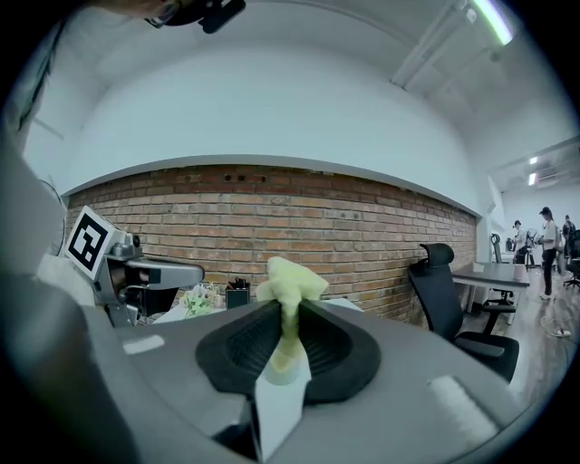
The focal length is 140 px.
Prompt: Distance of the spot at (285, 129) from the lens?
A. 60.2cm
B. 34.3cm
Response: A

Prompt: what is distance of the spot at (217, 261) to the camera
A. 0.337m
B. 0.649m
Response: B

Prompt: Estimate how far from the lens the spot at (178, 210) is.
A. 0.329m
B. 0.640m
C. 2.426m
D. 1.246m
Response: B

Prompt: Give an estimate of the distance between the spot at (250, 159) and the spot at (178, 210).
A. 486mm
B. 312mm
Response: A

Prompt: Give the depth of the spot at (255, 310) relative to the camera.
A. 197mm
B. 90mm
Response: B

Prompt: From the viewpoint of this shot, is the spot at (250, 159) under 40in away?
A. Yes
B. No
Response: A

